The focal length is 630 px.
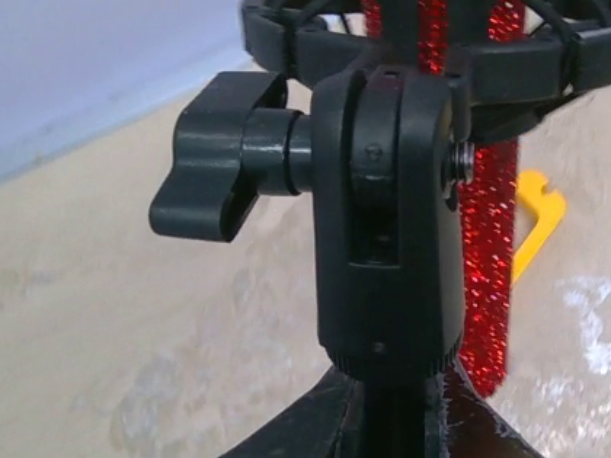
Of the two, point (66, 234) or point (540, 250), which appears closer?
point (540, 250)

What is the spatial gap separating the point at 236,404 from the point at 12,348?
0.148m

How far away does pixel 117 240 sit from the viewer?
1.413 feet

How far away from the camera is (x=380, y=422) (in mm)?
101

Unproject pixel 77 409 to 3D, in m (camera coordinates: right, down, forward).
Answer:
(-0.130, 0.107, 0.398)

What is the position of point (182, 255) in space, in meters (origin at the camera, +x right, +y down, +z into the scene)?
(-0.074, 0.017, 0.415)

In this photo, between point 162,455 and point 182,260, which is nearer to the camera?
point 162,455

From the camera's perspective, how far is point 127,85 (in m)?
0.475

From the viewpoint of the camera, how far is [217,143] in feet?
0.301

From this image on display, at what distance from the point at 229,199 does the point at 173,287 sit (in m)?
0.328

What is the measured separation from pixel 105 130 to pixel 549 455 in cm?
35.9

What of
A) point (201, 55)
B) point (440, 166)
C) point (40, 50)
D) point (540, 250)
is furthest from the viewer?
point (201, 55)

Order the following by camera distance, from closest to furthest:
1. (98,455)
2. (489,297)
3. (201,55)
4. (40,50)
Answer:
(489,297) < (98,455) < (40,50) < (201,55)

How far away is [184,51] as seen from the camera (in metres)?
0.465

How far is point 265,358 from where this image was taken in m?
0.378

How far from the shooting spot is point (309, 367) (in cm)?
36.9

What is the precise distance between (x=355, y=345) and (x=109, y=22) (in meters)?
0.396

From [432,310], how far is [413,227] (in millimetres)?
12

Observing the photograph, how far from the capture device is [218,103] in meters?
0.096

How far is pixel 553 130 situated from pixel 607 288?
0.108 metres

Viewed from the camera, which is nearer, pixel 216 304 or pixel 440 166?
pixel 440 166

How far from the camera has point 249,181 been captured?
0.092 metres

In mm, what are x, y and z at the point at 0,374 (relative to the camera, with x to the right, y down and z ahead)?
(-180, 89, 418)
